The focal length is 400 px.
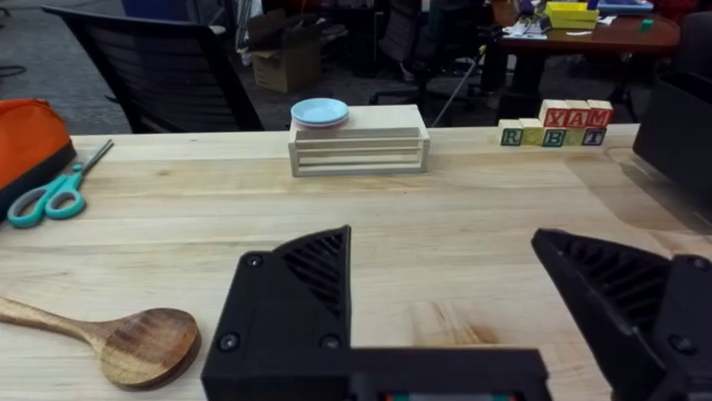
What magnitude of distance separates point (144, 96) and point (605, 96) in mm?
3008

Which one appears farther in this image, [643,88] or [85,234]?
[643,88]

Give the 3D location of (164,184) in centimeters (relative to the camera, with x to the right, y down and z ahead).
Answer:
(-25.1, -2.7, 53.9)

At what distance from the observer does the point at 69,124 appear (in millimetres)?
2726

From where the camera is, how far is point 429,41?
2.251 m

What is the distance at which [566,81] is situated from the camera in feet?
10.153

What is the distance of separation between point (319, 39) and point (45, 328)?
10.498 ft

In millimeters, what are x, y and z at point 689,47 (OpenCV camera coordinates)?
(1102, -515, 1327)

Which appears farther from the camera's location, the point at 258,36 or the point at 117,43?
the point at 258,36

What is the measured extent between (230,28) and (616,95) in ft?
10.185

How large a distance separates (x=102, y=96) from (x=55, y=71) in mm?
900

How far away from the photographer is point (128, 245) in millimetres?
443

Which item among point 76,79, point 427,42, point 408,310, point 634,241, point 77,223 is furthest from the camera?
point 76,79

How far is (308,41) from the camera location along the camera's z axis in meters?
3.112

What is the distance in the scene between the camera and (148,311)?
13.96 inches

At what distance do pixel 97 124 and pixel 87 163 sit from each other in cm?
257.7

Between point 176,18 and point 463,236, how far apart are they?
3.225 meters

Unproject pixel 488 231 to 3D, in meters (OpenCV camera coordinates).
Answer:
(0.152, 0.029, 0.454)

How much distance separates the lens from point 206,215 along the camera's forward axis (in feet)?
1.586

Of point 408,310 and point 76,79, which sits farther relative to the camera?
point 76,79

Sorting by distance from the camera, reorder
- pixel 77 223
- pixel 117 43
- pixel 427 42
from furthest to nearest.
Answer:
pixel 427 42 → pixel 117 43 → pixel 77 223

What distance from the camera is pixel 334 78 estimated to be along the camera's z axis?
11.178 feet

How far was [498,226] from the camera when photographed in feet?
1.505
